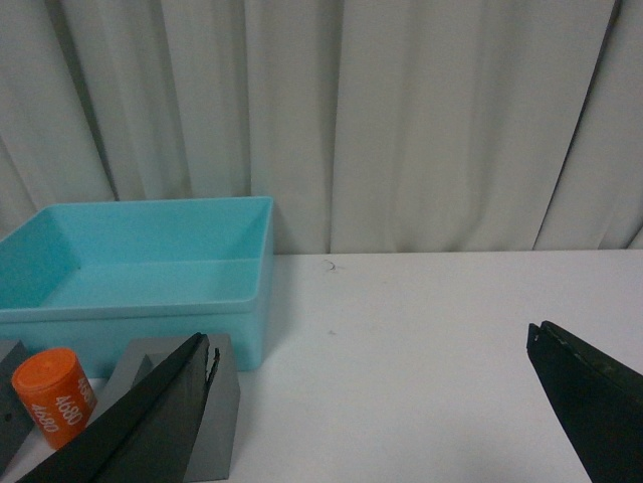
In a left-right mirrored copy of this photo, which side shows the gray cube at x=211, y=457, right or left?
right
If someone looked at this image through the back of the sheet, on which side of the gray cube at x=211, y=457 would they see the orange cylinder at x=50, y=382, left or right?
right
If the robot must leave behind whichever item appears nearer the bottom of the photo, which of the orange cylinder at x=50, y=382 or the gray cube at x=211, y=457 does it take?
the orange cylinder
